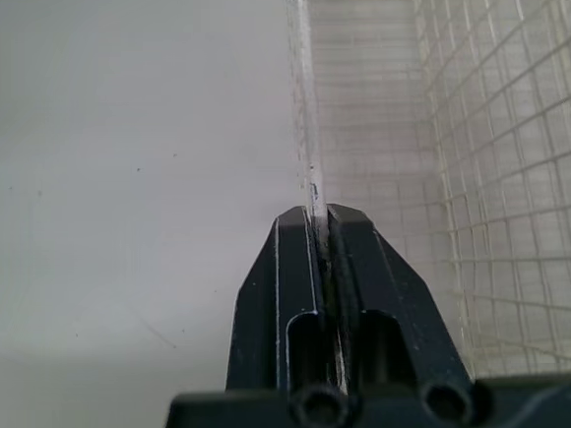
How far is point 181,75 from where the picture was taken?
19.9 cm

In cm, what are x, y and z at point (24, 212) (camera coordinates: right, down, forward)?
(-12.9, -0.1, 18.8)

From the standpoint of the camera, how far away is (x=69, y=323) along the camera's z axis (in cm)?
18.2

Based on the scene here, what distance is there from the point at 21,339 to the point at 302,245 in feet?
0.568

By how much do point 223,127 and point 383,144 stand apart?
0.083m

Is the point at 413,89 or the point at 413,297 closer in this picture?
the point at 413,297

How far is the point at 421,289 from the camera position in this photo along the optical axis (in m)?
0.067

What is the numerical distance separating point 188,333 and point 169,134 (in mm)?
98

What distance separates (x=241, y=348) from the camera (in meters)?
0.061

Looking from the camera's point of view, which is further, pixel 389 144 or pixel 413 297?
pixel 389 144

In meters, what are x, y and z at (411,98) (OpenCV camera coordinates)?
(0.067, -0.061, 0.201)

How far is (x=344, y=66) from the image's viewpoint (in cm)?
20.4

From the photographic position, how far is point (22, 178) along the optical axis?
191mm

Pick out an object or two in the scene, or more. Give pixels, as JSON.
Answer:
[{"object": "wire", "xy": [302, 117]}]

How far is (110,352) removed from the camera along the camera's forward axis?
0.180 metres

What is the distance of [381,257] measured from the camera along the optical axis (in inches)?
2.81

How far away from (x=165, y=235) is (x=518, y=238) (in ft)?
0.573
